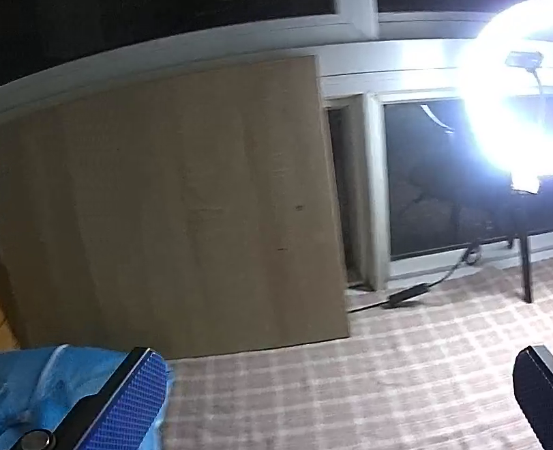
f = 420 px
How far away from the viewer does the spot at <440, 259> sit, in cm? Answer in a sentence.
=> From the lens, the spot at <440, 259> is about 73.7 centimeters away.
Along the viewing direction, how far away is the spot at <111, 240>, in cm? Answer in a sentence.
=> In this image, the depth of the spot at <111, 240> is roughly 57.3 centimeters.
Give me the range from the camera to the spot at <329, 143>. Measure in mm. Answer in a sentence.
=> The spot at <329, 143> appears at a camera distance of 557 millimeters.
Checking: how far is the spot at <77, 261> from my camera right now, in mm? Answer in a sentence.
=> The spot at <77, 261> lies at roughly 582 millimeters from the camera.
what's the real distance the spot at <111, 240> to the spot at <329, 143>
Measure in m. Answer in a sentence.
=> The spot at <329, 143> lies at a distance from the spot at <111, 240> of about 0.336 meters.
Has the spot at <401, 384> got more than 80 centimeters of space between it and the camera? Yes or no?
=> no
